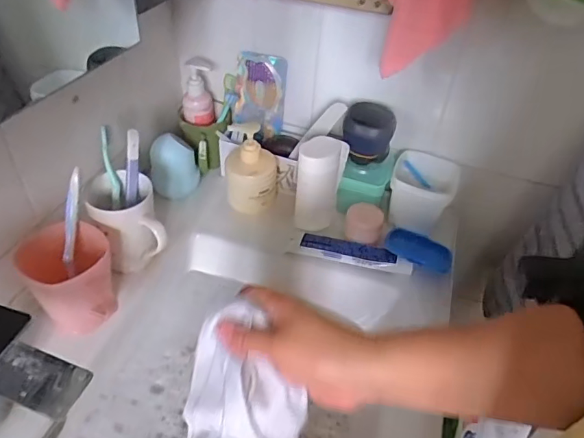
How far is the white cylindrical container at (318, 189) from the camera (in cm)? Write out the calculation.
Opposite edges: (327, 136), (305, 231)
Real size ≈ 14.3 cm
Size in pixels = √((327 − 305)² + (231 − 136)²) = 98 px
Focal length ≈ 460 px
Depth = focal length × real size ÷ size in pixels = 460 × 14.3 ÷ 98 = 67.1 cm
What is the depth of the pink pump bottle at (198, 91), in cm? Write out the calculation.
Opposite edges: (196, 56), (200, 126)
Real size ≈ 11.4 cm
Size in pixels = √((200 − 196)² + (126 − 56)²) = 70 px
Depth = focal length × real size ÷ size in pixels = 460 × 11.4 ÷ 70 = 74.9 cm
